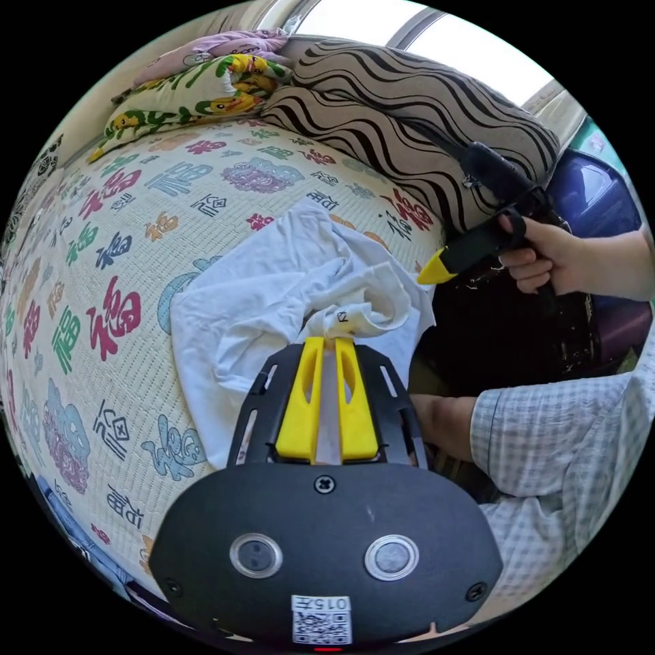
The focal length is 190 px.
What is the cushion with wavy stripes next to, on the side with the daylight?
The window

Estimate the distance between the camera and the spot at (219, 413). Give it in cm. Answer in a sentence.
The camera is separated from the spot at (219, 413) by 18.2 centimetres.

Find the depth of the spot at (481, 282). Give it in cm. Answer in a sentence.
In camera coordinates, the spot at (481, 282) has a depth of 43.5 centimetres.

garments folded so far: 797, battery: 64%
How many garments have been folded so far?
So far, 797 garments have been folded.

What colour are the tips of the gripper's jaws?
The tips of the gripper's jaws are yellow.

Would you say the spot at (193, 339) sits under 10 centimetres away from the camera?
No.

Depth reading at the crumpled white cotton shirt seen at (286, 286), in cm? Answer in a sentence.
The crumpled white cotton shirt seen at (286, 286) lies at roughly 25.8 centimetres from the camera.

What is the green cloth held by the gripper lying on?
The cloth at the gripper is white, not green, and it is lying on the patterned bed cover.

